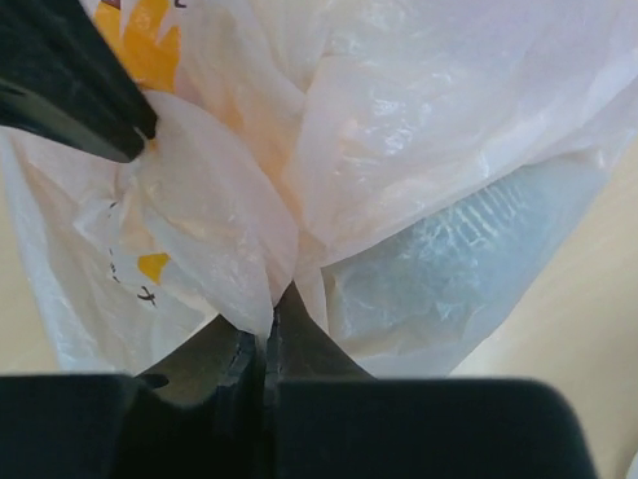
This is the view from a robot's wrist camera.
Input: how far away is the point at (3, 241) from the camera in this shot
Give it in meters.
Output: 0.296m
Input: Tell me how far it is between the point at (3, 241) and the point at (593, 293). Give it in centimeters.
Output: 34.3cm
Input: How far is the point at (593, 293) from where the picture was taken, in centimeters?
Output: 29.1cm
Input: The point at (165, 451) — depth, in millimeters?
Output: 41mm
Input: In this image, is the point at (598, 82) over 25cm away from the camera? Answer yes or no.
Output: no
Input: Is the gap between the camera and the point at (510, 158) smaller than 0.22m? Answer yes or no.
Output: yes
